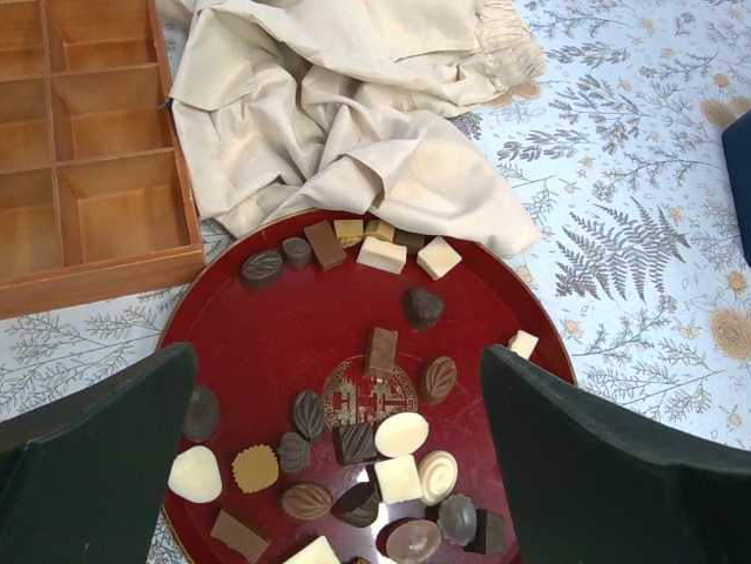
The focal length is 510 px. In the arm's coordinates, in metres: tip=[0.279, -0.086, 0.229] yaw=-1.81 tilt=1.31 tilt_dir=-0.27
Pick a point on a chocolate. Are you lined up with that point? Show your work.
Chocolate: pixel (306, 498)
Going straight down, the gripper lands at: (301, 445)
Gap right in the picture ≈ 0.005 m
Gap up in the picture ≈ -0.033 m
Picture right, in the arm's axes = (cos(yaw), sin(yaw)) = (cos(-1.81), sin(-1.81)) = (-0.237, -0.972)
Picture up, in the arm's axes = (-sin(yaw), cos(yaw)) = (0.972, -0.237)
Move = gap right · picture right + gap up · picture up = 0.005 · (-0.237, -0.972) + (-0.033) · (0.972, -0.237) = (-0.033, 0.003) m
Goal = tip + move = (0.279, -0.086) + (-0.033, 0.003) = (0.246, -0.083) m
Distance to move = √((-0.033)² + 0.003²) = 0.033 m
Lined up (within 0.02 m)? 0.033 ≥ 0.02, so no
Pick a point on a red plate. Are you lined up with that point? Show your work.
Red plate: pixel (278, 335)
Going straight down, the gripper lands at: (301, 445)
Gap right in the picture ≈ -0.019 m
Gap up in the picture ≈ 0.079 m
Picture right, in the arm's axes = (cos(yaw), sin(yaw)) = (cos(-1.81), sin(-1.81)) = (-0.237, -0.972)
Picture up, in the arm's axes = (-sin(yaw), cos(yaw)) = (0.972, -0.237)
Move = gap right · picture right + gap up · picture up = -0.019 · (-0.237, -0.972) + 0.079 · (0.972, -0.237) = (0.081, 0.000) m
Goal = tip + move = (0.279, -0.086) + (0.081, 0.000) = (0.360, -0.086) m
Distance to move = √(0.081² + 0.000²) = 0.081 m
Lined up (within 0.02 m)? 0.081 ≥ 0.02, so no
